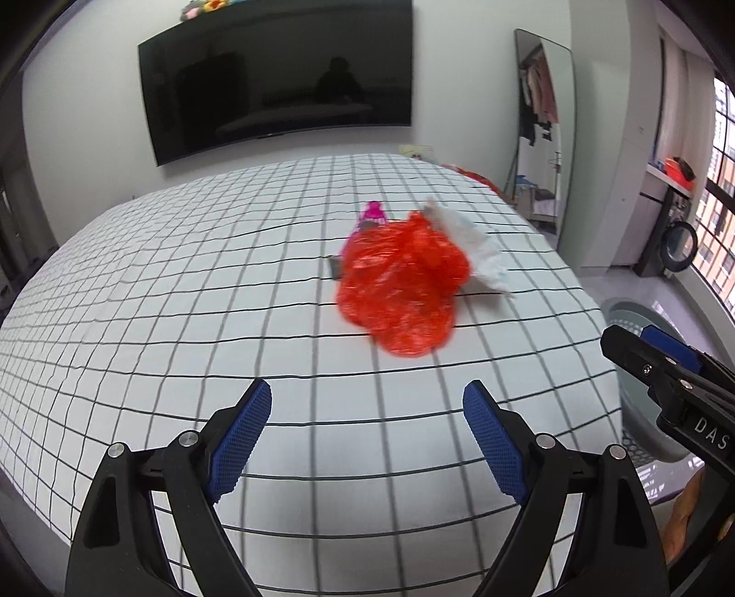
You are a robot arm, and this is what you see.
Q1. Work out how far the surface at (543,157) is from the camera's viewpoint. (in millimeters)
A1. roughly 1199 mm

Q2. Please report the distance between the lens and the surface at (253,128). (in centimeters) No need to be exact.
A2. roughly 111 cm

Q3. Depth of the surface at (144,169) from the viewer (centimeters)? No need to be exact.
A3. roughly 114 cm

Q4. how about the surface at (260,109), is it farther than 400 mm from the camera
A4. yes

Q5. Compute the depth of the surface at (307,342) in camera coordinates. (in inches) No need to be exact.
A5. roughly 9 in

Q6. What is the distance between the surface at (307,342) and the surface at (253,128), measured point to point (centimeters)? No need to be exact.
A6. roughly 138 cm

